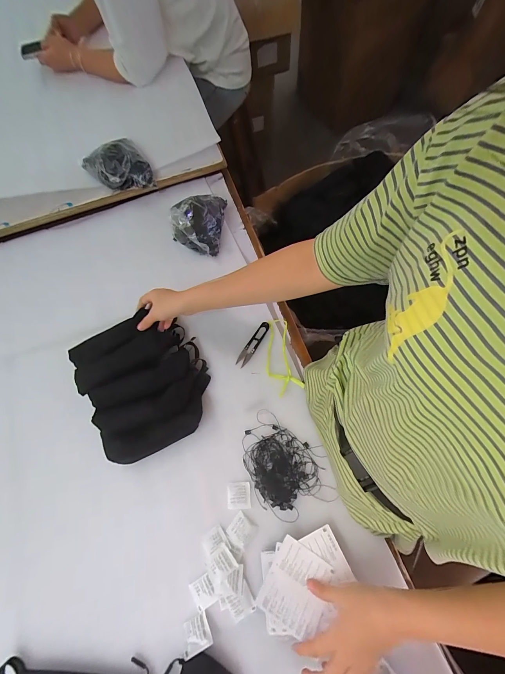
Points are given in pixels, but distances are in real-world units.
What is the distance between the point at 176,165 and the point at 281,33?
1.187 meters

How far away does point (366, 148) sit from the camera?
0.974 metres

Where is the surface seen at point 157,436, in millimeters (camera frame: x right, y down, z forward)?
(-169, 177, 511)

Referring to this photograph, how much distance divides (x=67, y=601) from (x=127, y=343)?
434 millimetres

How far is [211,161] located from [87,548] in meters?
0.877

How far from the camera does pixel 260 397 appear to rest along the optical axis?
0.552 meters

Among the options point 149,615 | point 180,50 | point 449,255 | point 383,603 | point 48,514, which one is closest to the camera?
point 449,255

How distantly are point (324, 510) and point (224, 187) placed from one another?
0.753 m

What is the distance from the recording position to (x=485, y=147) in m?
0.178

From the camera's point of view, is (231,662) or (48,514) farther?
(48,514)

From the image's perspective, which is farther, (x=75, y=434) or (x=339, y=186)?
(x=339, y=186)

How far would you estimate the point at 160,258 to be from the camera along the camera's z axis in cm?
73.1

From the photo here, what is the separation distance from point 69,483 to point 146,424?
21.1 cm

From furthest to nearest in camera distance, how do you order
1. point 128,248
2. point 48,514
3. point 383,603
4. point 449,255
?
1. point 128,248
2. point 48,514
3. point 383,603
4. point 449,255

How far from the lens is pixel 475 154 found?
0.182m

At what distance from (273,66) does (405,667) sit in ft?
7.312

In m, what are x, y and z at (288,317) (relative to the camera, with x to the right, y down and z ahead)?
(0.072, -0.040, 0.574)

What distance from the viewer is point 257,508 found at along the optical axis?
1.602 feet

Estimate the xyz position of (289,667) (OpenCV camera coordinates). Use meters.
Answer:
(0.053, 0.476, 0.414)

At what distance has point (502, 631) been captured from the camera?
11.13 inches

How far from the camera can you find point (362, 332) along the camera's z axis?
0.436 m

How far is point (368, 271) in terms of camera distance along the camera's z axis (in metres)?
0.327

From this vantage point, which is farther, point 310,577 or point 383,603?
point 310,577
